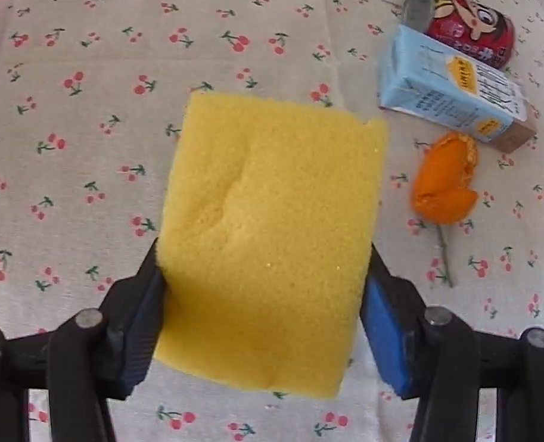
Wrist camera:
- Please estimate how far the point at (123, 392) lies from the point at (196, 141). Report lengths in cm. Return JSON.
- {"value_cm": 7.1}
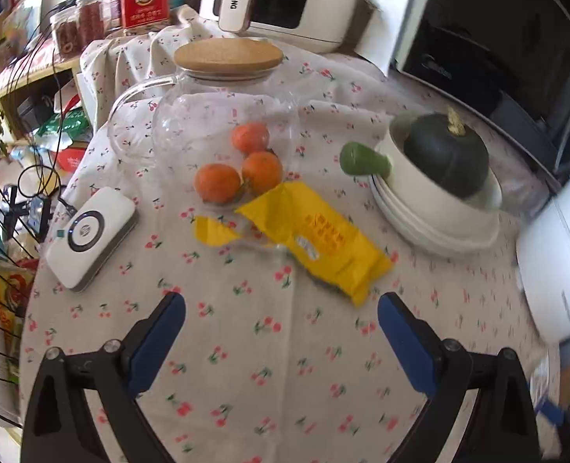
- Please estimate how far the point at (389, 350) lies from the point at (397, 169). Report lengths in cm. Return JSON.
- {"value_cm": 15.3}
